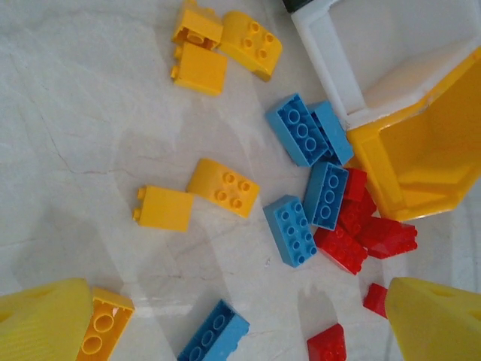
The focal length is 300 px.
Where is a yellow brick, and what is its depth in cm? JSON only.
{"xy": [166, 208], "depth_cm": 23.1}
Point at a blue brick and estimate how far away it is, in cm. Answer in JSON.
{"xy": [288, 222], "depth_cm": 27.9}
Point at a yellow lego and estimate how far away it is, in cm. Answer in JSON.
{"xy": [214, 182], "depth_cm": 24.4}
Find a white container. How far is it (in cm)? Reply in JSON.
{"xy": [379, 53], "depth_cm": 34.6}
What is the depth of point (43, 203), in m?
0.21
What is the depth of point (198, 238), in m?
0.26
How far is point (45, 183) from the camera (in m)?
0.21
